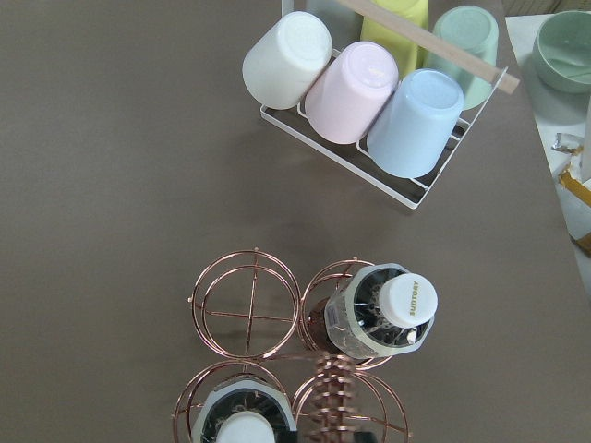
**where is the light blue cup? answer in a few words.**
on the white wire rack

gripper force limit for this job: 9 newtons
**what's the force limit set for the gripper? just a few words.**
9 newtons

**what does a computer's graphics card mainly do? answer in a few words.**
renders images for the display

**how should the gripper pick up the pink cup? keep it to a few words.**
gently, by its sides

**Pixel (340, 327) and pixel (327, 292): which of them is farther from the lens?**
Pixel (327, 292).

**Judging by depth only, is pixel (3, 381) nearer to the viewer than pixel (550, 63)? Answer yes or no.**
Yes.

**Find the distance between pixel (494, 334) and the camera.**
0.462 m.

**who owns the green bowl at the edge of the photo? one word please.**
unknown

